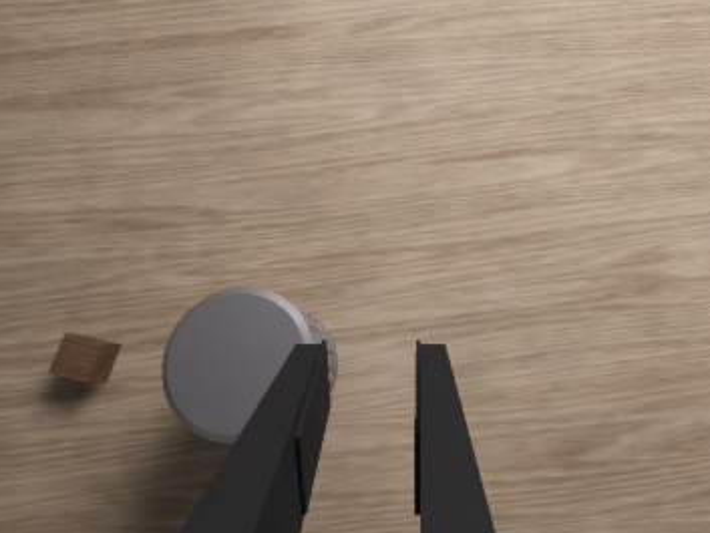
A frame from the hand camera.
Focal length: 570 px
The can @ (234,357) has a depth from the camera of 28.9 cm.
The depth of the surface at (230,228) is 41.7 cm.
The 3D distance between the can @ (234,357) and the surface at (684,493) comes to 29.5 cm.
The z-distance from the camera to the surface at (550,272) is 39.1 cm.
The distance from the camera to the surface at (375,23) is 43.7 cm.
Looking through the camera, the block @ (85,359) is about 38.3 cm away.
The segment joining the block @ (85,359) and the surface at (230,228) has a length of 11.9 cm.
